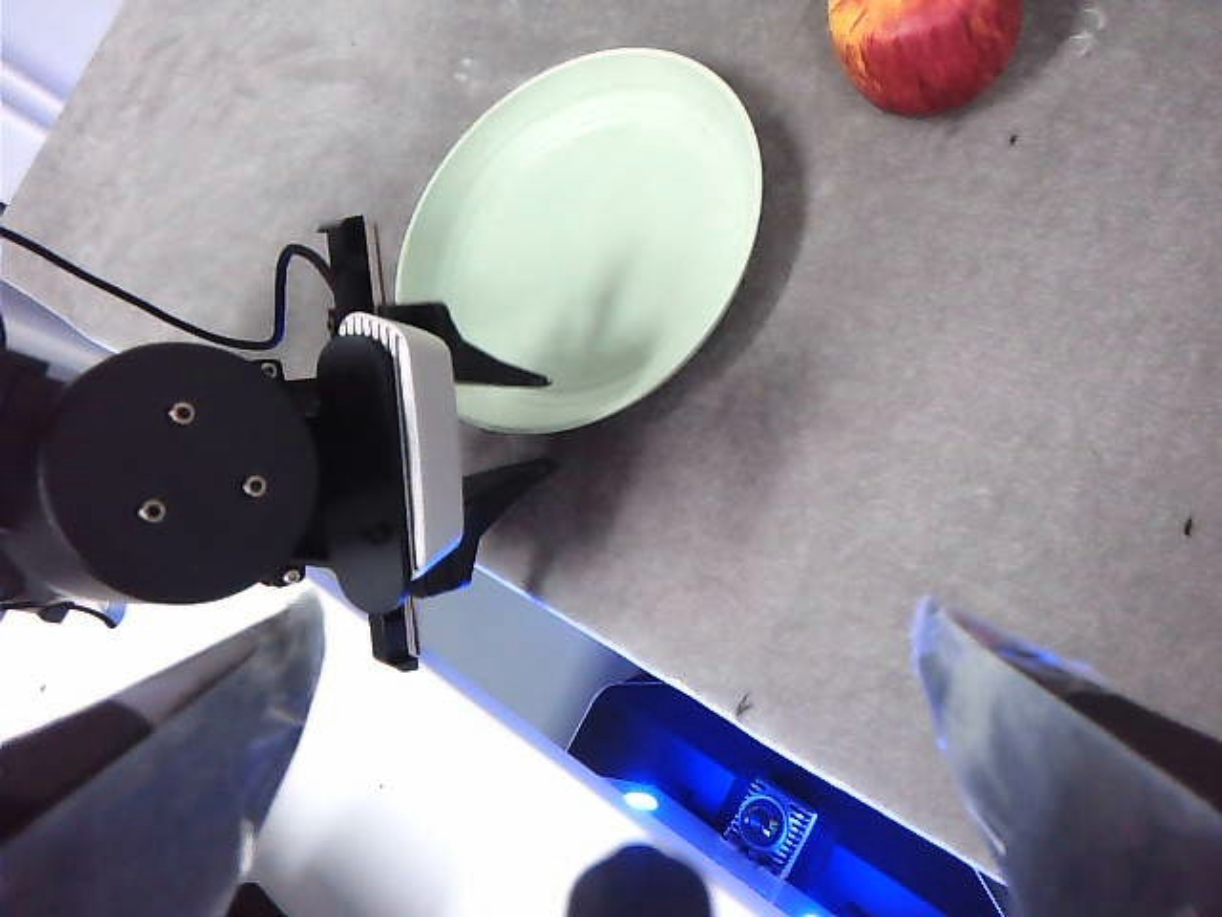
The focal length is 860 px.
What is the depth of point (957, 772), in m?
0.121
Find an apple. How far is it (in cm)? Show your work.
Position in the image: (921, 44)
Opposite edges: (839, 58), (1011, 58)
Size in the image = 1011 - 839 = 172 px
Real size ≈ 6.4 cm
Distance = focal length * real size / size in the image = 860 * 6.4 / 172 = 32.0 cm
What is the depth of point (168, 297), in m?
0.587
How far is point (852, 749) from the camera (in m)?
0.307
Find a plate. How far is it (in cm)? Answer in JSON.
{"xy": [590, 211], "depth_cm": 43.7}
